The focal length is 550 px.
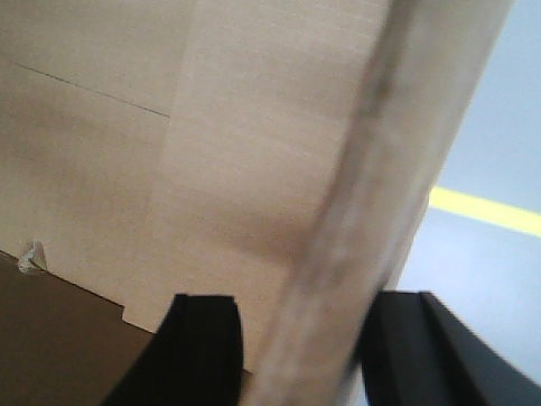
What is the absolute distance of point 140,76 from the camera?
1.072 feet

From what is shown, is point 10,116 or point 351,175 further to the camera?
point 10,116

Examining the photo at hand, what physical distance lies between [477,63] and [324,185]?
0.117 meters

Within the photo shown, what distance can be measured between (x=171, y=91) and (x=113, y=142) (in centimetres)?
5.0

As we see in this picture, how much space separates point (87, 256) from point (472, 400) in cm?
31.0

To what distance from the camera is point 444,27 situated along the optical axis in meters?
0.094

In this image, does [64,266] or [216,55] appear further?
[64,266]

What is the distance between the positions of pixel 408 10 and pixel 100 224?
260 millimetres

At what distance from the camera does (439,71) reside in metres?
0.096

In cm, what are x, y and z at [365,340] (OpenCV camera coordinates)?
(1.8, 2.5, 10.3)

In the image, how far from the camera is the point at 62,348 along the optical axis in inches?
11.95

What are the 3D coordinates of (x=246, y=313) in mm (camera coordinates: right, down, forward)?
(-13, 61, 315)

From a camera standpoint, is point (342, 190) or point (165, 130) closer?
point (342, 190)

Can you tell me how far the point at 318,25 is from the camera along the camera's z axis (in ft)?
0.932

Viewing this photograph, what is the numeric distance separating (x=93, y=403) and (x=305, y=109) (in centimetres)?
17.3

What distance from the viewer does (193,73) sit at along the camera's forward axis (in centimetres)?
31.4

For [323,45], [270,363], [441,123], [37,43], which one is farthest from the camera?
[37,43]

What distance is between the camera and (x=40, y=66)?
346 millimetres

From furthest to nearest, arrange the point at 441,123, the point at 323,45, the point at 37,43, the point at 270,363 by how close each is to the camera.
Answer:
1. the point at 37,43
2. the point at 323,45
3. the point at 441,123
4. the point at 270,363

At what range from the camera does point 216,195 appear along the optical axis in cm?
31.6

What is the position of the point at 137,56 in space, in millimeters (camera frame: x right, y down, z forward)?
(-77, -85, 326)

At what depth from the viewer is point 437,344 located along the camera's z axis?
95mm
